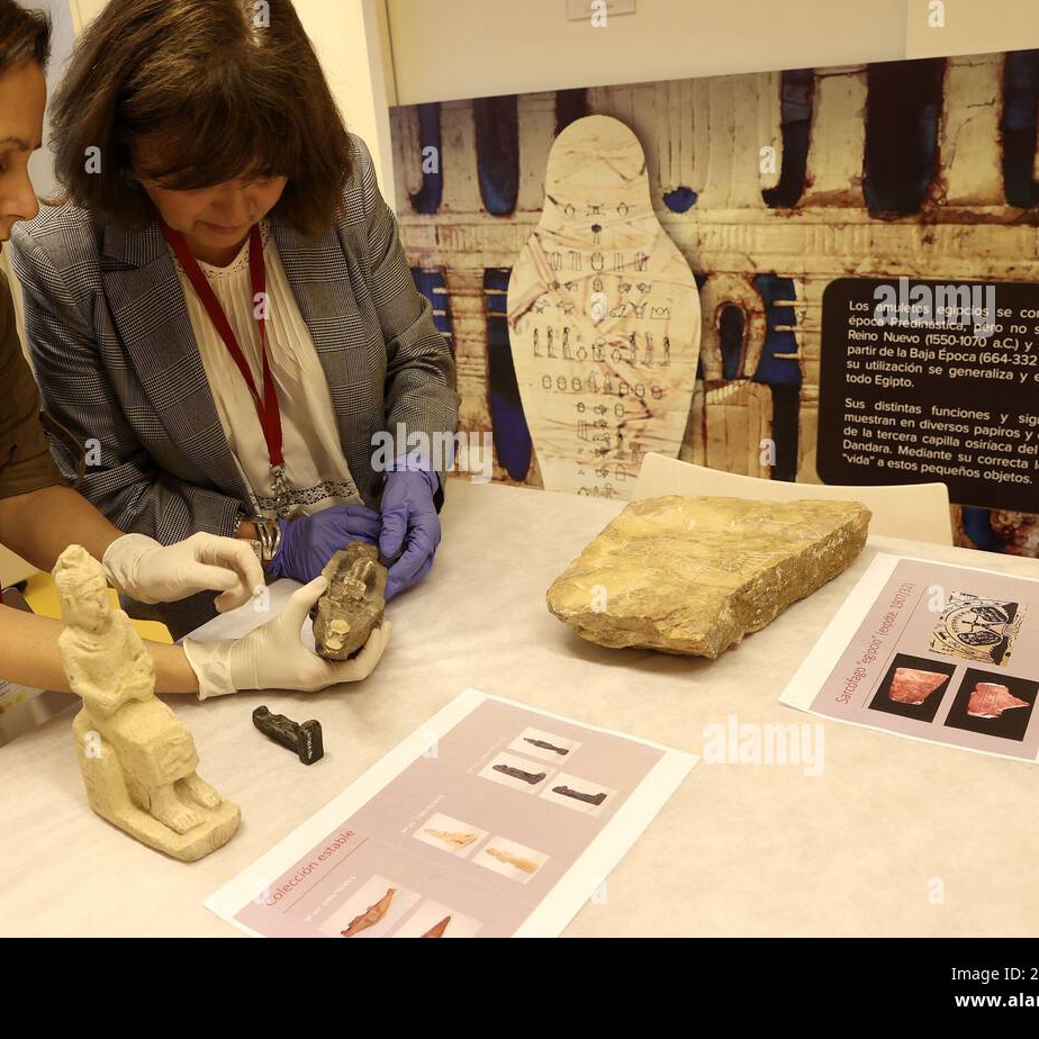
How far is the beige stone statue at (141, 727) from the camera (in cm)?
115.9
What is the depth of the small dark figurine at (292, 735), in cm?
129.6
